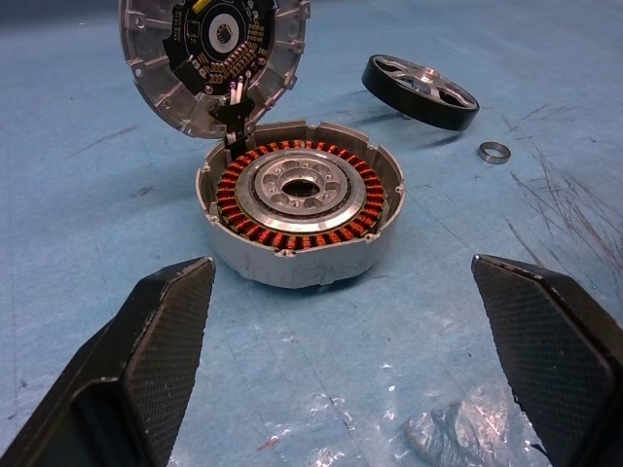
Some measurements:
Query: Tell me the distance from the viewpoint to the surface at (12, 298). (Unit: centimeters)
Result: 16.0
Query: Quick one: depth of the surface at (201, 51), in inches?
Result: 6.4
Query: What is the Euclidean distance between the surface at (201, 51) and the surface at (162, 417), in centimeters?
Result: 14.6
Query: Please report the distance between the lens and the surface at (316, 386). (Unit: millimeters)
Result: 142
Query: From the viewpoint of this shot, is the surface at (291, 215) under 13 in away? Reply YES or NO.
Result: YES.
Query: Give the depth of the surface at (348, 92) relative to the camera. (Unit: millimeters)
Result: 300
